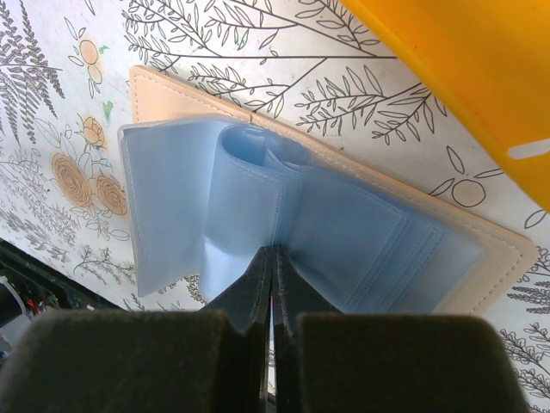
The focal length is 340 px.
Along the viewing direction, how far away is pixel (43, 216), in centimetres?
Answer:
27.5 centimetres
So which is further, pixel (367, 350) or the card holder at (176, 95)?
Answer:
the card holder at (176, 95)
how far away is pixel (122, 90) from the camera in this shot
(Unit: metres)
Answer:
0.160 metres
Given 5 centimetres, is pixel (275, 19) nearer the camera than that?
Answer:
no
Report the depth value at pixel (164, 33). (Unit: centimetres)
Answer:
13.3 centimetres
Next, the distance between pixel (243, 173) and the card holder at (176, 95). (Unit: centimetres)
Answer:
5.1 centimetres
